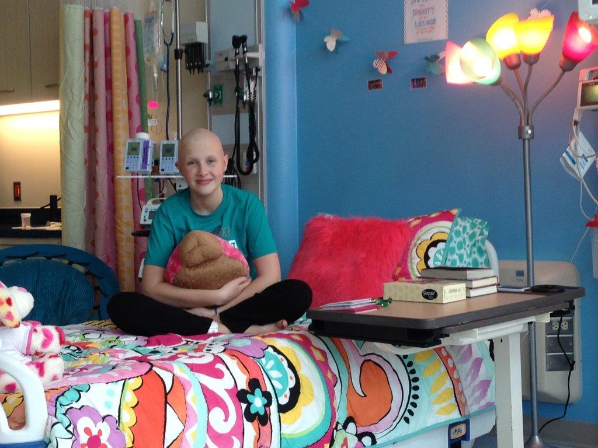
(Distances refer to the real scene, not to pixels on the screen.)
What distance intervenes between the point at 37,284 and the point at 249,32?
1.58 meters

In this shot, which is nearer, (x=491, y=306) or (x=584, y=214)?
(x=491, y=306)

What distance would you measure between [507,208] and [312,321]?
52.4 inches

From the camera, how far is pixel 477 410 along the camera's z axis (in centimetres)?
253

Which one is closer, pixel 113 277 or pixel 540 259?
pixel 540 259

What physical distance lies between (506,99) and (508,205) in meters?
0.42

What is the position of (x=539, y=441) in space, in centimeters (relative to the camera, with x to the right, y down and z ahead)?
(83, 75, 267)

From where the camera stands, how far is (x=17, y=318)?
1728 millimetres

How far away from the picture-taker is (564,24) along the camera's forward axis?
285 centimetres

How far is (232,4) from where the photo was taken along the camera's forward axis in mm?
3881

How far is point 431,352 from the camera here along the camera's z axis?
8.02 feet

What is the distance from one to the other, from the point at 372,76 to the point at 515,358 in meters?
1.70

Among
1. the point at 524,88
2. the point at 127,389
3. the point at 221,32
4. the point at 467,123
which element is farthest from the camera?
the point at 221,32

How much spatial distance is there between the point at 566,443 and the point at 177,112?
93.9 inches

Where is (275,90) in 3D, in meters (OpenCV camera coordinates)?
(-0.11, -0.63, 3.67)

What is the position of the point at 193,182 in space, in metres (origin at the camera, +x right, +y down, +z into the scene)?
(-0.38, -0.15, 2.75)

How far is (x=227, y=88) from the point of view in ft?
13.0

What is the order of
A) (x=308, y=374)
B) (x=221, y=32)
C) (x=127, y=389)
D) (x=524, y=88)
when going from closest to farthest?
1. (x=127, y=389)
2. (x=308, y=374)
3. (x=524, y=88)
4. (x=221, y=32)

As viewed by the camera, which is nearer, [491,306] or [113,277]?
[491,306]

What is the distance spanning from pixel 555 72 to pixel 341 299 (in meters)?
1.18

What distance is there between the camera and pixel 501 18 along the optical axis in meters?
2.62

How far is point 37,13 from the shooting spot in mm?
4512

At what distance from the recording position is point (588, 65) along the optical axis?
2807 mm
